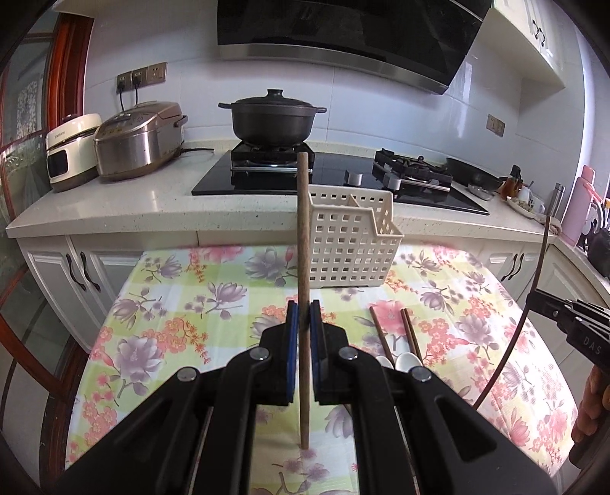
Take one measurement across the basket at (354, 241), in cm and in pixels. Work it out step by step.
Real span ≈ 16.3 cm
Edges: (355, 187), (356, 286)
Apparent span = √((356 − 355)² + (286 − 187)²) = 99 px
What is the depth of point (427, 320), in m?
0.335
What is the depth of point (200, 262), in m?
0.410
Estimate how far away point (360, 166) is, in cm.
72.1
